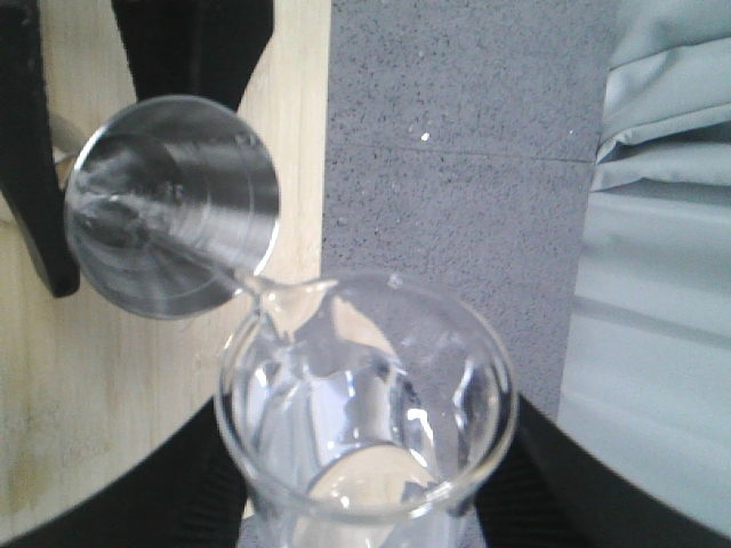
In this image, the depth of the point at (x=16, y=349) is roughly 22.9 cm.
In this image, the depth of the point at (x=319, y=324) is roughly 11.1 cm.
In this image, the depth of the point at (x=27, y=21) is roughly 9.9 cm.
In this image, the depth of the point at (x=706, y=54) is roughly 45.7 cm.
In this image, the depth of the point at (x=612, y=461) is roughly 54.1 cm.
